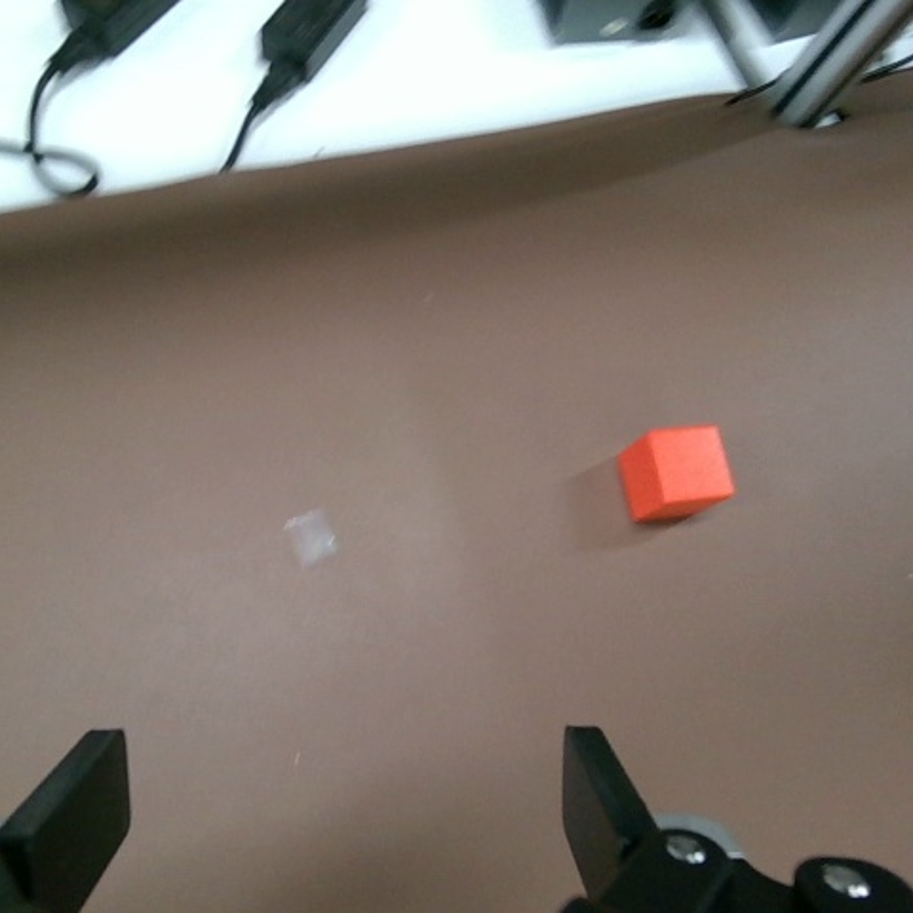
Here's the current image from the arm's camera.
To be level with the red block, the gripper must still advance 0.311 m.
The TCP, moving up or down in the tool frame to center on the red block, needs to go 0.031 m up.
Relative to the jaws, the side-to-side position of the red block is 0.192 m right.
